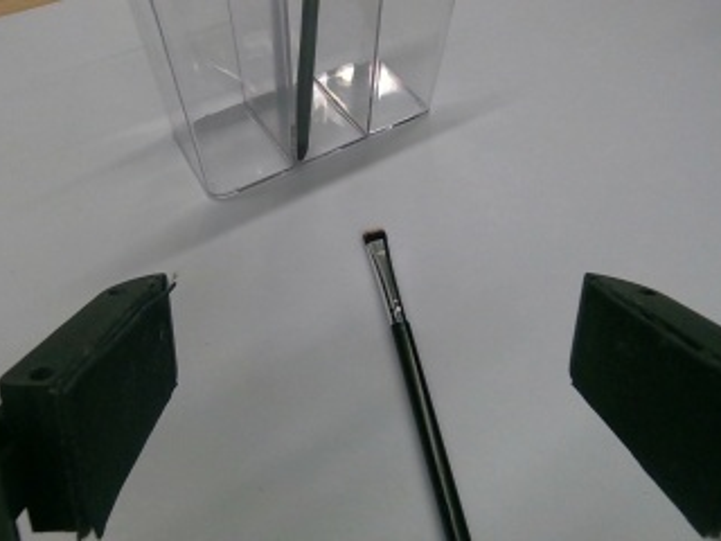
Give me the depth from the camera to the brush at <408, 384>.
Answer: 18.0 centimeters
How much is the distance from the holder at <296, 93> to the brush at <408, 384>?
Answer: 12.5 centimeters
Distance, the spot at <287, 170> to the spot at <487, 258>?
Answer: 10.2 centimeters
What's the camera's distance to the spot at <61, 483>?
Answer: 6.1 centimeters
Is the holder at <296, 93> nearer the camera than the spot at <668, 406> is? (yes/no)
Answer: no
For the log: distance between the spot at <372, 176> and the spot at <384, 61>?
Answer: 5.2 centimeters
